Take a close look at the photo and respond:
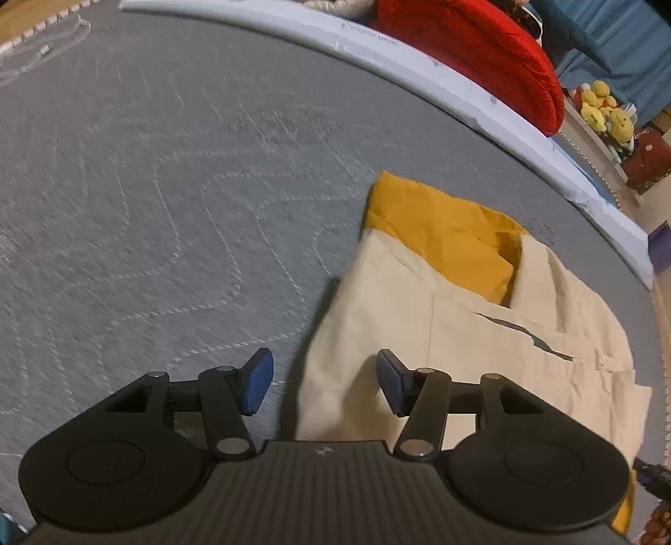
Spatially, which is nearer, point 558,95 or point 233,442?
point 233,442

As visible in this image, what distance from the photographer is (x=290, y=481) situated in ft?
0.16

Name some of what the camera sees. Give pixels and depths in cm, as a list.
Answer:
- grey quilted mattress [147,189]: 21.8 cm
- pale blue strip [482,92]: 55.4 cm

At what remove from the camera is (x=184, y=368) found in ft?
0.58

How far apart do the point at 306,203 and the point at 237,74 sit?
235mm

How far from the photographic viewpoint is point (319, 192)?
0.910 ft

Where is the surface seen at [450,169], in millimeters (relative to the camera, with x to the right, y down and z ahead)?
(171, -154, 387)

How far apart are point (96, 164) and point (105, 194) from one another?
0.143 feet

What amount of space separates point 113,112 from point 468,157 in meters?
0.50

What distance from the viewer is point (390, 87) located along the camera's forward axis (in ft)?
1.51

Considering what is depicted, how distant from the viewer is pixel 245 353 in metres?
0.19

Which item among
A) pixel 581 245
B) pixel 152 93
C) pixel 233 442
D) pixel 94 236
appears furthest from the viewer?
pixel 581 245

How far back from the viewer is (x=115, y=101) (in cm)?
24.4

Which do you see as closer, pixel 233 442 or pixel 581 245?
pixel 233 442

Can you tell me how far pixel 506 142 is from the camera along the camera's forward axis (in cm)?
53.3

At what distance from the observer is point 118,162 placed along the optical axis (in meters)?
0.22

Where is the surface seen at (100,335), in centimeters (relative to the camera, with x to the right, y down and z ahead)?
(-15.0, 3.6, 16.2)

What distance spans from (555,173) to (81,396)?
0.89m
